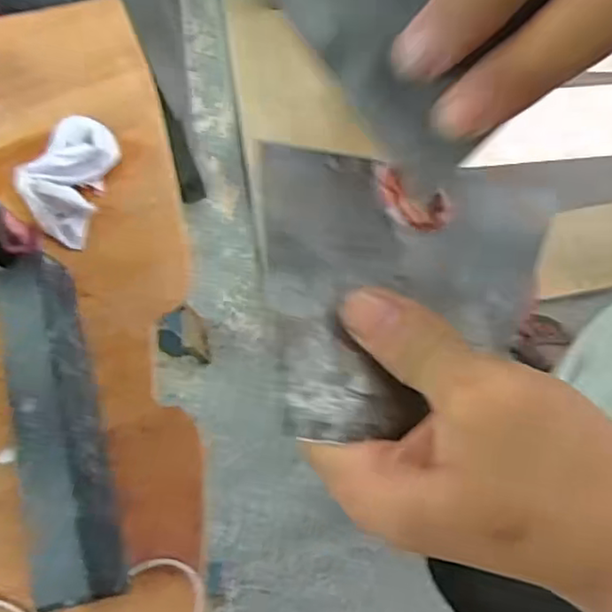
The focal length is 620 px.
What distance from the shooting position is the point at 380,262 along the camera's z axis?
0.217m

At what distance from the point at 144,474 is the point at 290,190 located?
425mm

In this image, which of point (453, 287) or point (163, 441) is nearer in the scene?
point (453, 287)

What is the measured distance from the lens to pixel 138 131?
681 millimetres

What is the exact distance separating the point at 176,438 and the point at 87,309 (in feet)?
0.542

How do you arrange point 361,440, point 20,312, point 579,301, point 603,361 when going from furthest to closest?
point 579,301
point 20,312
point 603,361
point 361,440

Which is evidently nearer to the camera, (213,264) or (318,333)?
(318,333)

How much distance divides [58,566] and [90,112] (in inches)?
18.74

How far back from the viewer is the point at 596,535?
0.173m

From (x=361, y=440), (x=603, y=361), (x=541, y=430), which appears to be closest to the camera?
(x=541, y=430)

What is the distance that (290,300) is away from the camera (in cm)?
20.9

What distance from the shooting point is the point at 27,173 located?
25.44 inches

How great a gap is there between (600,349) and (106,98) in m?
0.573

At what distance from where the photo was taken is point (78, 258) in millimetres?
638

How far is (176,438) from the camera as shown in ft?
1.867

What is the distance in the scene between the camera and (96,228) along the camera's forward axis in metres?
0.647

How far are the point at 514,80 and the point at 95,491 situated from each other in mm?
470

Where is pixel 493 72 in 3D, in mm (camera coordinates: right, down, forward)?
(52, -64, 170)

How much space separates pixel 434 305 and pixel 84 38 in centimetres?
68.1

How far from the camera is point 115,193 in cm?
66.1

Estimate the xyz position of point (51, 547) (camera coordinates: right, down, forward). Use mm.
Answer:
(-198, 188, 486)

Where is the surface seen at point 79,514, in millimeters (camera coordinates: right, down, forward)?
(-180, 165, 494)

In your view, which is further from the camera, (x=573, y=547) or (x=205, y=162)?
(x=205, y=162)
